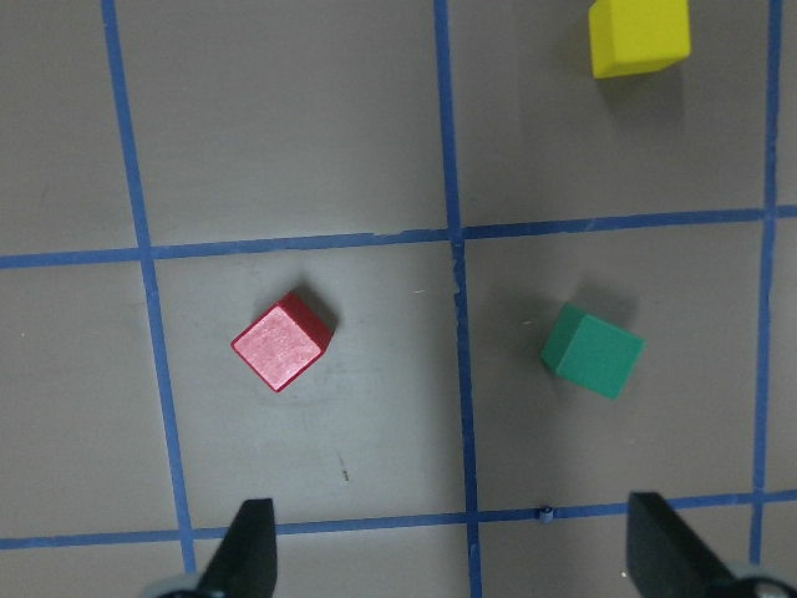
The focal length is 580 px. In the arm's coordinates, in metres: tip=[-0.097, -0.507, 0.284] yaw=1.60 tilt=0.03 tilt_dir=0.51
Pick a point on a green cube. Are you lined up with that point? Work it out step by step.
Green cube: at (593, 354)
Going straight down, the gripper lands at: (415, 321)
Offset right in the picture ~ 0.124 m
Offset up in the picture ~ -0.018 m
Picture right, in the arm's axes = (cos(yaw), sin(yaw)) = (cos(1.60), sin(1.60)) = (-0.029, 1.000)
Picture up, in the arm's axes = (-sin(yaw), cos(yaw)) = (-1.000, -0.029)
Move = offset right * picture right + offset up * picture up = 0.124 * (-0.029, 1.000) + (-0.018) * (-1.000, -0.029) = (0.014, 0.125) m
New position = tip + move = (-0.097, -0.507) + (0.014, 0.125) = (-0.083, -0.382) m
Distance to move = sqrt(0.014**2 + 0.125**2) = 0.126 m
Lined up (within 0.02 m)? 0.126 >= 0.02, so no
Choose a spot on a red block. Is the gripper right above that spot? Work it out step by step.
Red block: at (289, 336)
Going straight down, the gripper lands at: (415, 321)
Offset right in the picture ~ -0.090 m
Offset up in the picture ~ 0.001 m
Picture right, in the arm's axes = (cos(yaw), sin(yaw)) = (cos(1.60), sin(1.60)) = (-0.029, 1.000)
Picture up, in the arm's axes = (-sin(yaw), cos(yaw)) = (-1.000, -0.029)
Move = offset right * picture right + offset up * picture up = -0.090 * (-0.029, 1.000) + 0.001 * (-1.000, -0.029) = (0.002, -0.090) m
New position = tip + move = (-0.097, -0.507) + (0.002, -0.090) = (-0.095, -0.597) m
Distance to move = sqrt(0.002**2 + (-0.090)**2) = 0.090 m
Lined up (within 0.02 m)? 0.090 >= 0.02, so no
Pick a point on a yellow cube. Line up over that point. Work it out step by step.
Yellow cube: at (638, 36)
Going straight down, the gripper lands at: (415, 321)
Offset right in the picture ~ 0.147 m
Offset up in the picture ~ 0.194 m
Picture right, in the arm's axes = (cos(yaw), sin(yaw)) = (cos(1.60), sin(1.60)) = (-0.029, 1.000)
Picture up, in the arm's axes = (-sin(yaw), cos(yaw)) = (-1.000, -0.029)
Move = offset right * picture right + offset up * picture up = 0.147 * (-0.029, 1.000) + 0.194 * (-1.000, -0.029) = (-0.198, 0.141) m
New position = tip + move = (-0.097, -0.507) + (-0.198, 0.141) = (-0.295, -0.366) m
Distance to move = sqrt((-0.198)**2 + 0.141**2) = 0.243 m
Lined up before moving (within 0.02 m)? 0.243 >= 0.02, so no
